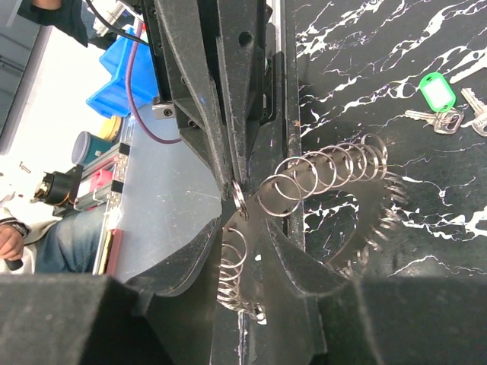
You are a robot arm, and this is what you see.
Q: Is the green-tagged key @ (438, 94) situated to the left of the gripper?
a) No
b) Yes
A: a)
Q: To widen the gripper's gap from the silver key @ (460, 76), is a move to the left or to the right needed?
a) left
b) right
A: a)
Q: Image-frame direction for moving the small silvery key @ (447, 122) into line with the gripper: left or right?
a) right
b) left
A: b)
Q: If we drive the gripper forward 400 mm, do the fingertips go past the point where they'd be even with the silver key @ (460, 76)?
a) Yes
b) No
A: a)
